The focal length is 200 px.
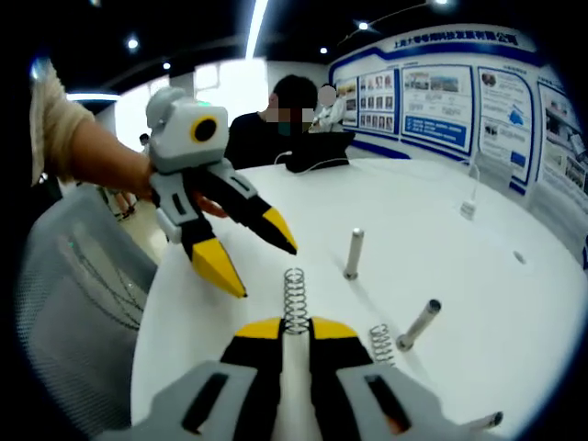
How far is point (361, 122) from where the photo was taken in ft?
10.257

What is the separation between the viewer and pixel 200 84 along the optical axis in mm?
3022

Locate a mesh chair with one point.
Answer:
(82, 275)

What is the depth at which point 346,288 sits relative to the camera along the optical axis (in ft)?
0.623

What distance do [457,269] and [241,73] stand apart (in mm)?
4816

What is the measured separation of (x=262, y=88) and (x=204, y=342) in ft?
15.525

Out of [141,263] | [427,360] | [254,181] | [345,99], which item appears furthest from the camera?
[345,99]

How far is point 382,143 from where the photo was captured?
2761 mm

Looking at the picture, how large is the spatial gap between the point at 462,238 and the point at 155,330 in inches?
17.91

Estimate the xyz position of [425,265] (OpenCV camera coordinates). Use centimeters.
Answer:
(16.5, 5.0, 20.6)

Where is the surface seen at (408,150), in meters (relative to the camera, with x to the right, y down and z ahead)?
(1.580, -1.091, 2.266)

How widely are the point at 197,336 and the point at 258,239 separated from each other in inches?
6.34

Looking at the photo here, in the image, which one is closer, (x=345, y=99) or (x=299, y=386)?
(x=299, y=386)

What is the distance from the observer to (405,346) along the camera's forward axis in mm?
121

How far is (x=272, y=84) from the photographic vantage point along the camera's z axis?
11.637 ft

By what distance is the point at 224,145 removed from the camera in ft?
0.573

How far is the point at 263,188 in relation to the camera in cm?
45.3

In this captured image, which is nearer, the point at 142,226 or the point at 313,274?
the point at 313,274
